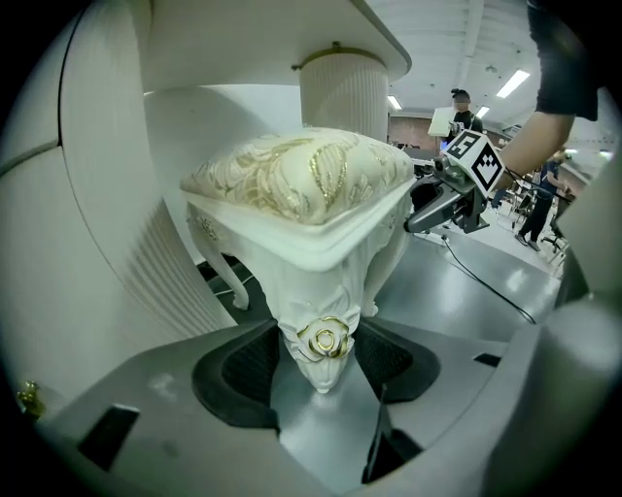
Q1. Camera-to-point <439, 166> range? (Unit: centimeters) No need to be exact. Leave out the unit.
A1. 18

Q2. Give the depth of point <446, 215> relative to the camera. (Unit: centimeters) No need to be exact. Leave out the unit.
A2. 16

Q3. What's the range from the camera to point <264, 368>? (Unit: centimeters) No need to be exact. Leave out the unit.
A3. 7

